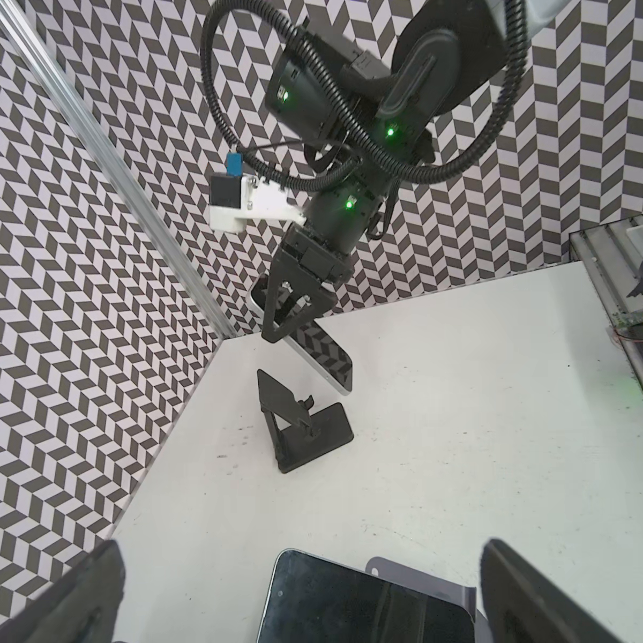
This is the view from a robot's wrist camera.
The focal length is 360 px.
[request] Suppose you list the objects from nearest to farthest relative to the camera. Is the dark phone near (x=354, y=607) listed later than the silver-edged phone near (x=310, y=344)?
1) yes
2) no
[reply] 2) no
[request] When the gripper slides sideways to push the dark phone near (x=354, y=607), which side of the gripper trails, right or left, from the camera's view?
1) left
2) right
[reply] 1) left
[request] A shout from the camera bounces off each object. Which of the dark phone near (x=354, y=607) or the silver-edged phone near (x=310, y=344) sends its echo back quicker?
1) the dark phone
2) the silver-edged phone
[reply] 1) the dark phone
